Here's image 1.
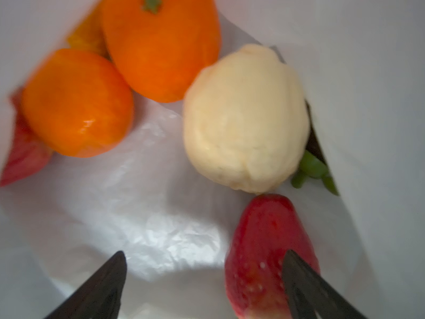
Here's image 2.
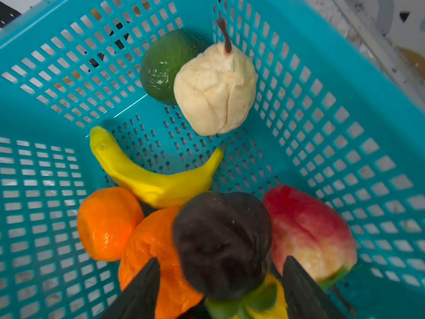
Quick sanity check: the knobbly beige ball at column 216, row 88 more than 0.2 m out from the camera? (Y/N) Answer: N.
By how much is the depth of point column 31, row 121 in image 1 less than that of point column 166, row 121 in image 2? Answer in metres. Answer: 0.128
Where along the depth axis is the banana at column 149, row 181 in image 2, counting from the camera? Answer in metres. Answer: 0.175
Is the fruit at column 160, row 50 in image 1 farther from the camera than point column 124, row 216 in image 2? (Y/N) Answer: N.
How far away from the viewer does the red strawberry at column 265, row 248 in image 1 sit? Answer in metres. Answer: 0.103
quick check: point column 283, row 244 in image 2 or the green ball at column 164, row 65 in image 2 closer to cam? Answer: point column 283, row 244 in image 2
